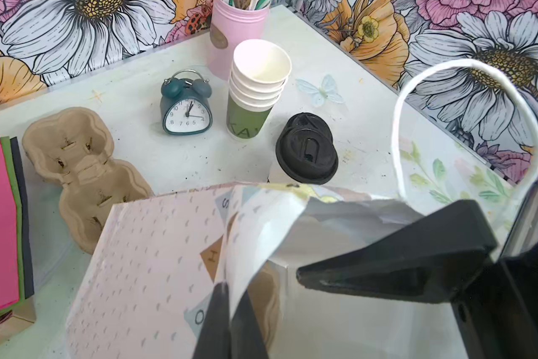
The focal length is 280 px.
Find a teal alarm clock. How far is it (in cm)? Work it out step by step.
Pixel: (186, 93)
Endpoints: (160, 102), (207, 101)
Size in pixels = √((207 - 160)² + (102 - 101)²) = 47 px
Actual size ≈ 7.8 cm
Depth = focal length · actual size / size in pixels = 280 · 7.8 / 47 = 46.5 cm
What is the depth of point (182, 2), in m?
0.625
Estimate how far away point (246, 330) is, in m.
0.071
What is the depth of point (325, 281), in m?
0.138
